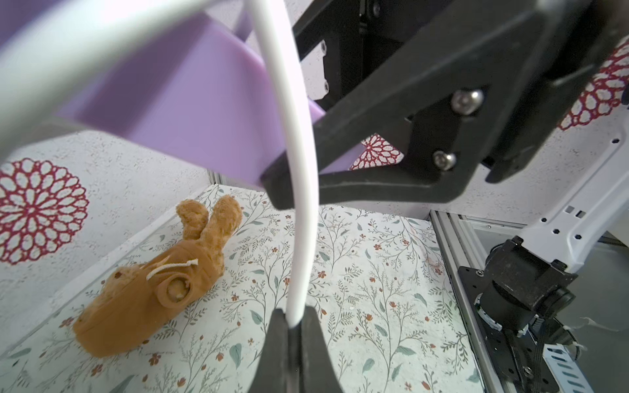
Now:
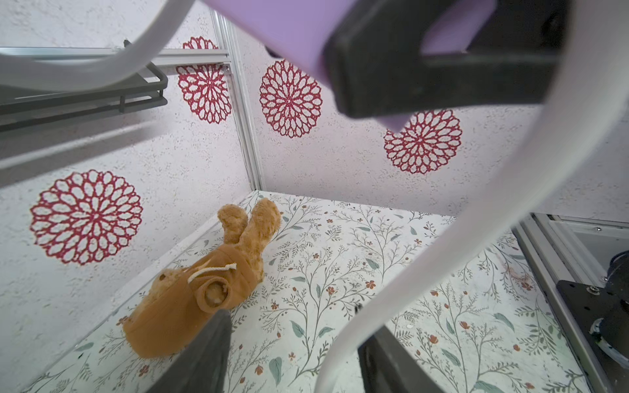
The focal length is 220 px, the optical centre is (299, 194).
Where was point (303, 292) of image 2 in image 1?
[262, 283]
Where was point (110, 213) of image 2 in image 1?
[49, 206]
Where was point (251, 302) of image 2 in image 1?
[212, 295]
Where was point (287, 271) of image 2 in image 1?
[247, 265]
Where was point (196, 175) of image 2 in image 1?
[149, 166]
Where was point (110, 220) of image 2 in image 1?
[49, 214]
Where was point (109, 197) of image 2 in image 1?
[48, 190]
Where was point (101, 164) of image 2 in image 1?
[38, 153]
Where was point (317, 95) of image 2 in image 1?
hidden
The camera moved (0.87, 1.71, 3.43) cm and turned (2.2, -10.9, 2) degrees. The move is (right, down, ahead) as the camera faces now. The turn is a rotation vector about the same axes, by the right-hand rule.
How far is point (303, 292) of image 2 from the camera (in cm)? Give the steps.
Match in image 1: (262, 283)
Lens distortion: small, but non-square pixels can throw off triangulation
Estimated depth ≈ 41.4 cm
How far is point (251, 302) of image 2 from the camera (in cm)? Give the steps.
Match in image 1: (212, 295)
Lens distortion: small, but non-square pixels can throw off triangulation
Estimated depth ≈ 41.1 cm
